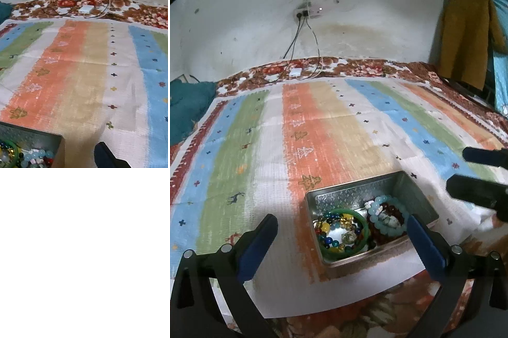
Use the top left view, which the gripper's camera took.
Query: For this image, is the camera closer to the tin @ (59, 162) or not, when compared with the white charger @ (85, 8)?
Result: yes
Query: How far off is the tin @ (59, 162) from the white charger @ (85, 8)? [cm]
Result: 97.4 cm
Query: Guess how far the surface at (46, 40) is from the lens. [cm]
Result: 59.8 cm
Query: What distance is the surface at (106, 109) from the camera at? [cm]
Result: 32.5 cm
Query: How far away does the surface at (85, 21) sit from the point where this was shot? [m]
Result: 0.787 m
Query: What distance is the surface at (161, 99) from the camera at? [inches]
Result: 14.1 in
